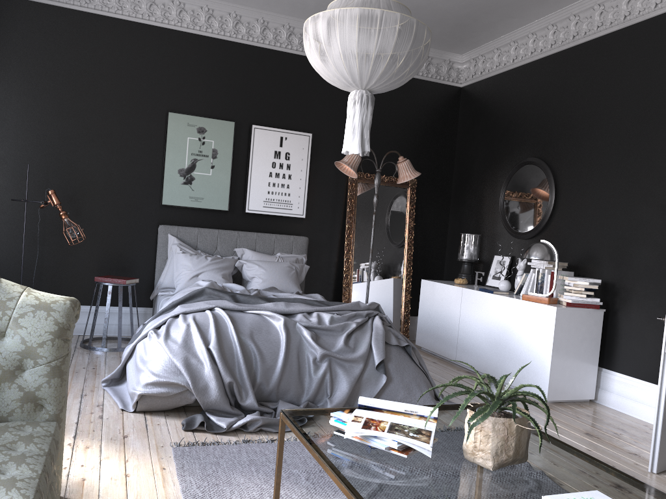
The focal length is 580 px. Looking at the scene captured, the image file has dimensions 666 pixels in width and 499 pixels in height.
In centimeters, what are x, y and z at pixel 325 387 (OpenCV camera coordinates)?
(-6, 97, 440)

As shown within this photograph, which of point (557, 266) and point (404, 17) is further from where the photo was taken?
point (557, 266)

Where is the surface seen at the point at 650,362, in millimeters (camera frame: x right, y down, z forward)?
(2712, 867, 4932)

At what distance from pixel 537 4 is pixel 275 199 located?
11.7 feet

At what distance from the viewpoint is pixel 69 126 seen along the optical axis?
20.5 feet

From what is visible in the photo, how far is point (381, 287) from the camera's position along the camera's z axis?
7559 millimetres

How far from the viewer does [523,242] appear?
6.54 m

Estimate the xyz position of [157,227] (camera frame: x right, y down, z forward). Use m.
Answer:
(-2.02, -0.38, 6.65)

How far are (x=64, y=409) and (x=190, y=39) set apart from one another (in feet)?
16.8

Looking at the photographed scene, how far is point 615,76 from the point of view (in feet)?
17.9

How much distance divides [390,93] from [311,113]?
1137 mm

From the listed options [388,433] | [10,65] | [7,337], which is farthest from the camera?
[10,65]

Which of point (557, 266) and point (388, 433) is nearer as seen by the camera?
point (388, 433)

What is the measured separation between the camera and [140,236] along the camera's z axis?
6589mm

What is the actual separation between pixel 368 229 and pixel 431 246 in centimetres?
103

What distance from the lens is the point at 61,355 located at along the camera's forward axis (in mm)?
2626

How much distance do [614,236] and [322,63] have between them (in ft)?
11.4

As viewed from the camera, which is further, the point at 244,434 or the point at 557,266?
the point at 557,266

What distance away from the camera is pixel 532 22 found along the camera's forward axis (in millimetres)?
6446

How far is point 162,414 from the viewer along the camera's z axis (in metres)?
4.02

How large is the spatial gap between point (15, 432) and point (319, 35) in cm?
249

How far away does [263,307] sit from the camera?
4829 mm

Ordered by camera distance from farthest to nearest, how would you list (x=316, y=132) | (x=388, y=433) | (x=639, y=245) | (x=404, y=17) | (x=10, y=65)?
(x=316, y=132)
(x=10, y=65)
(x=639, y=245)
(x=404, y=17)
(x=388, y=433)
